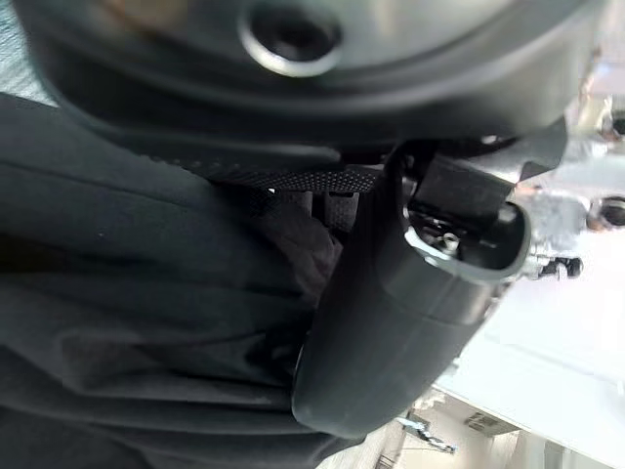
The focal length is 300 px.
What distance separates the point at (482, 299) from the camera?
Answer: The point at (482, 299) sits about 7.1 cm away.
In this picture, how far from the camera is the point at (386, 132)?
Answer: Maybe 6.0 cm.
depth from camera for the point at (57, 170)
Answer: The depth is 12.1 cm.
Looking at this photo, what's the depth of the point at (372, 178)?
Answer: That's 8.6 cm.
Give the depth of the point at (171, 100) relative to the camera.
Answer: It's 5.6 cm away.
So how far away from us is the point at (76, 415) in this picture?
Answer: Close to 9.0 cm.
